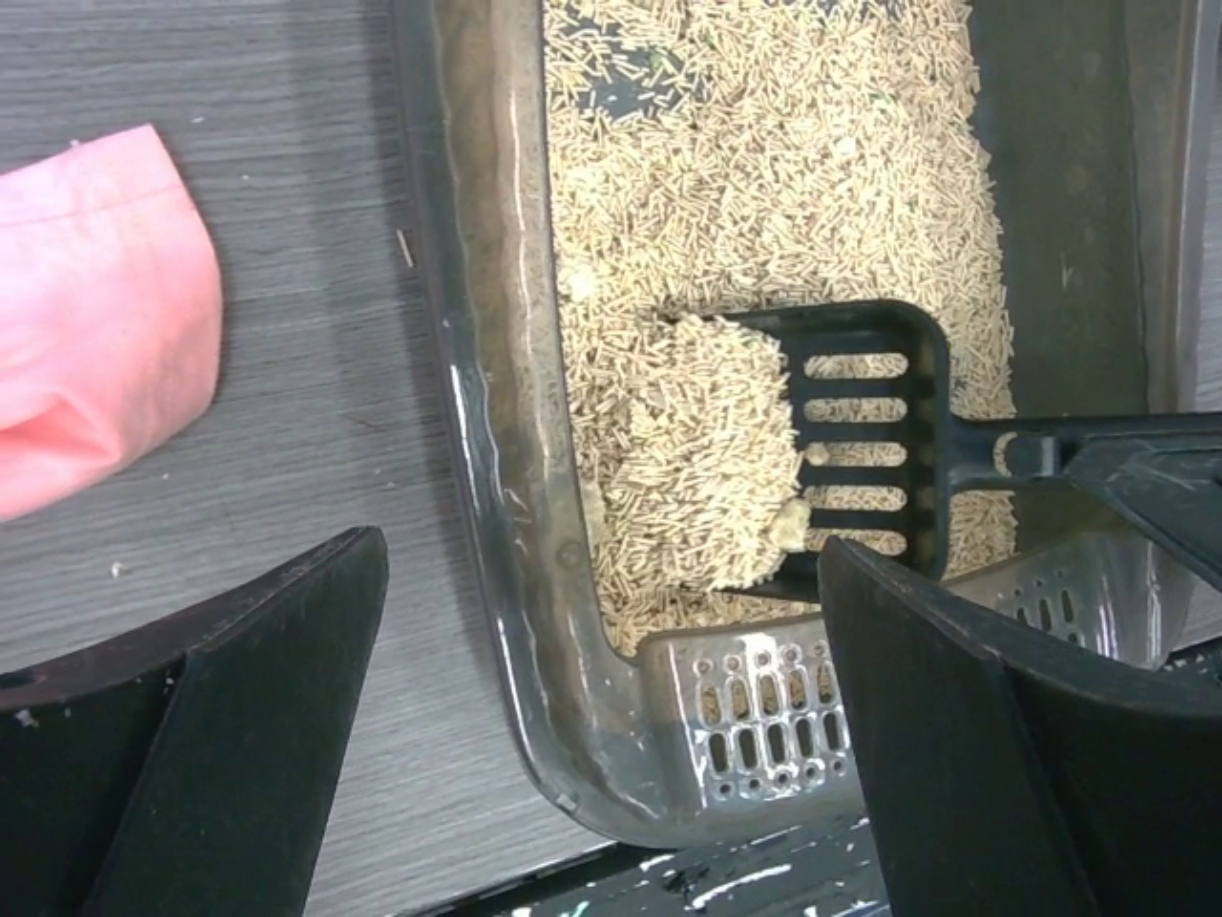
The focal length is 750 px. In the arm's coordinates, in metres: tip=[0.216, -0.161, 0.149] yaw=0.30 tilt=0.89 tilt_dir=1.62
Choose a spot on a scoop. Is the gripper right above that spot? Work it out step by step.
Scoop: pixel (951, 453)
Spot straight below the gripper: (546, 519)
Gap right in the picture: about 0.130 m
Gap up in the picture: about 0.017 m
Picture right, in the arm's axes = (cos(yaw), sin(yaw)) = (cos(0.30), sin(0.30)) = (0.955, 0.296)
Picture up, in the arm's axes = (-sin(yaw), cos(yaw)) = (-0.296, 0.955)
Move = gap right * picture right + gap up * picture up = 0.130 * (0.955, 0.296) + 0.017 * (-0.296, 0.955) = (0.119, 0.055) m
New position = tip + move = (0.216, -0.161) + (0.119, 0.055) = (0.335, -0.106) m
Length of the move = sqrt(0.119^2 + 0.055^2) = 0.131 m
Lined up (within 0.02 m)? 0.131 >= 0.02, so no
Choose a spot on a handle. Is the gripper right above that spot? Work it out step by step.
Handle: pixel (1045, 444)
Spot straight below the gripper: (546, 519)
Gap right in the picture: about 0.145 m
Gap up in the picture: about 0.021 m
Picture right, in the arm's axes = (cos(yaw), sin(yaw)) = (cos(0.30), sin(0.30)) = (0.955, 0.296)
Picture up, in the arm's axes = (-sin(yaw), cos(yaw)) = (-0.296, 0.955)
Move = gap right * picture right + gap up * picture up = 0.145 * (0.955, 0.296) + 0.021 * (-0.296, 0.955) = (0.132, 0.063) m
New position = tip + move = (0.216, -0.161) + (0.132, 0.063) = (0.348, -0.098) m
Length of the move = sqrt(0.132^2 + 0.063^2) = 0.146 m
Lined up (within 0.02 m)? 0.146 >= 0.02, so no
